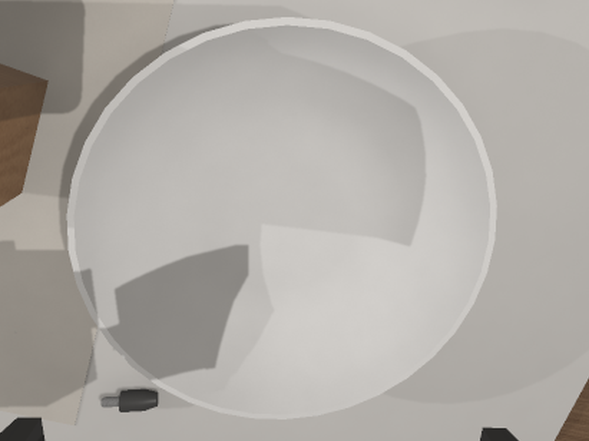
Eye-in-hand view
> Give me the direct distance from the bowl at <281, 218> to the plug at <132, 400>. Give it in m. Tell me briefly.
Just about 0.134m.
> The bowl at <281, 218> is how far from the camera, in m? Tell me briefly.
Depth: 0.243m.
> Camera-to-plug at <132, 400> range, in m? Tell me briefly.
Looks like 0.265m.
